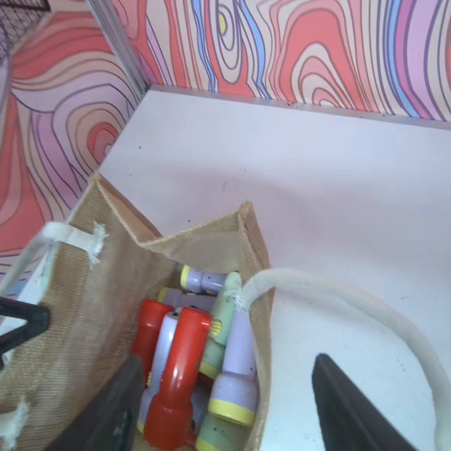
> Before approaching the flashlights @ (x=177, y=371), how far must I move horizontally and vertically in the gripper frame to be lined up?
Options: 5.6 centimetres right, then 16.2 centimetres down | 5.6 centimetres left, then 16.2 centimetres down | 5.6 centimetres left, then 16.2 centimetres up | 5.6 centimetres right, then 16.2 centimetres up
5.6 centimetres left, then 16.2 centimetres down
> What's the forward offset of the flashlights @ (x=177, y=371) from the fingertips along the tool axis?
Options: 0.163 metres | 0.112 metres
0.112 metres
